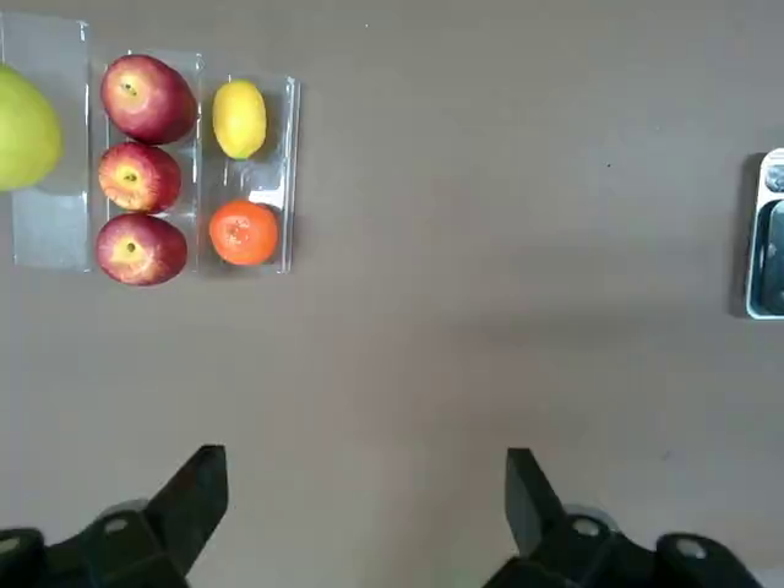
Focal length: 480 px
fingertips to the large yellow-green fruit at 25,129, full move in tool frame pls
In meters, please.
left: 0.300 m, up: 0.161 m and forward: 0.250 m
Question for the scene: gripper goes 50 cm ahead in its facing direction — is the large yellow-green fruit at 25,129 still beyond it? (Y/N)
N
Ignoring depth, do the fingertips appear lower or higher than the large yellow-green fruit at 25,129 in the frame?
lower
